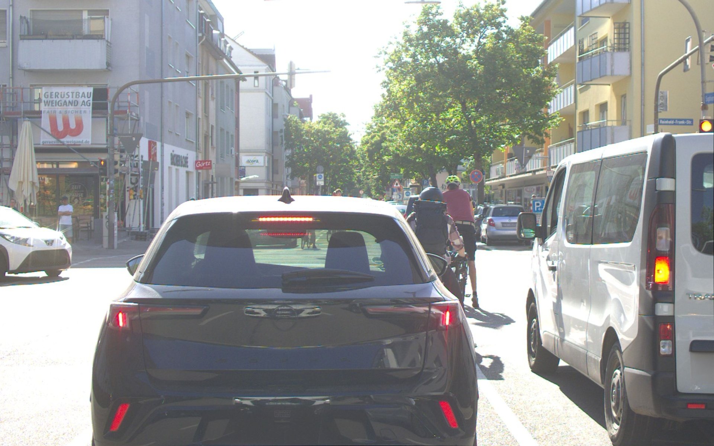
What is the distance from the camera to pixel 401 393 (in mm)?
5553

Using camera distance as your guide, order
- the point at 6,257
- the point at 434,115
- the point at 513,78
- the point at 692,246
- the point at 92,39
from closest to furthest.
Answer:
the point at 692,246 → the point at 6,257 → the point at 92,39 → the point at 513,78 → the point at 434,115

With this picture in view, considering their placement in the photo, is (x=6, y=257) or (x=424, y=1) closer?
(x=6, y=257)

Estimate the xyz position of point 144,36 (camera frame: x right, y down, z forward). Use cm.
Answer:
(-788, -679, 4782)

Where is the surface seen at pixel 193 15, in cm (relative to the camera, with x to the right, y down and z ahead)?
(-743, -934, 5883)

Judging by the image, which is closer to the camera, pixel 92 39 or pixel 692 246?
pixel 692 246

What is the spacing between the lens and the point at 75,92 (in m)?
45.4

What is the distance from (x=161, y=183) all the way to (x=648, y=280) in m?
40.8

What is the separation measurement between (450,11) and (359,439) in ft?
176

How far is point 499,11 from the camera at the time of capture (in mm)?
57131

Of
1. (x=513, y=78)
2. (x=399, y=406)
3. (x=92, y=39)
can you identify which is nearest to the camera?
(x=399, y=406)

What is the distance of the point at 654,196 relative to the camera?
731cm

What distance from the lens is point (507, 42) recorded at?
5673 centimetres

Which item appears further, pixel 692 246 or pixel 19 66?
pixel 19 66

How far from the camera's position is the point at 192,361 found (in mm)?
5521

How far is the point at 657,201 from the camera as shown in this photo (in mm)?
7313

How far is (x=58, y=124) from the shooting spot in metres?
45.4

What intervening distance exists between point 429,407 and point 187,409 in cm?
105

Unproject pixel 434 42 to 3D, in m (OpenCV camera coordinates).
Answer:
(3.50, -7.64, 55.83)

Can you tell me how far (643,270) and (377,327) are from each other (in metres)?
2.55

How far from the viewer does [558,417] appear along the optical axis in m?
9.17

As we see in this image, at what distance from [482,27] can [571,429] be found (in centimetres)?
4921

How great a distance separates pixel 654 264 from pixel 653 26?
42165mm
